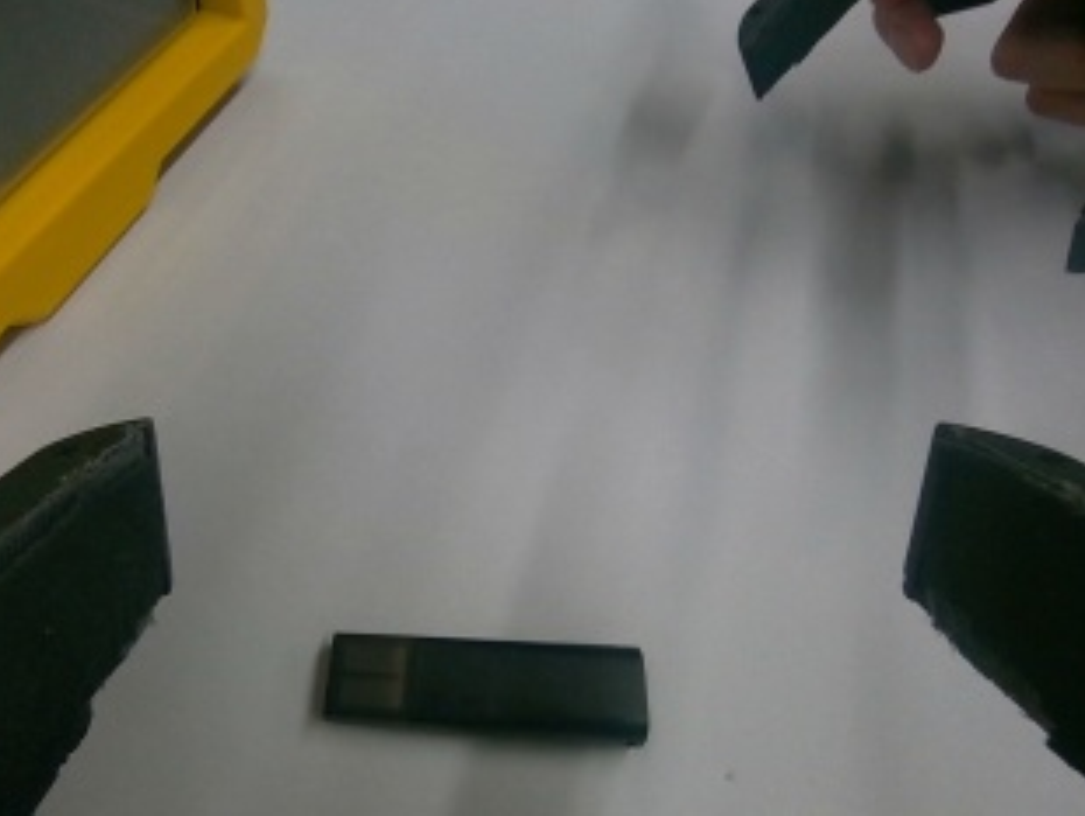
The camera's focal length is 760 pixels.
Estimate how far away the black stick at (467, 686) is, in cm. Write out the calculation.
Actual size: about 6.0 cm
Endpoints: (328, 678), (646, 698)
Size in the image = sqrt((646 - 328)^2 + (698 - 678)^2) = 319 px
Distance = focal length * actual size / size in the image = 760 * 6.0 / 319 = 14.3 cm
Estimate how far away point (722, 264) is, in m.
0.23
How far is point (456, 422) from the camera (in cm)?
18.7
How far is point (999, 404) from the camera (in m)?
0.21
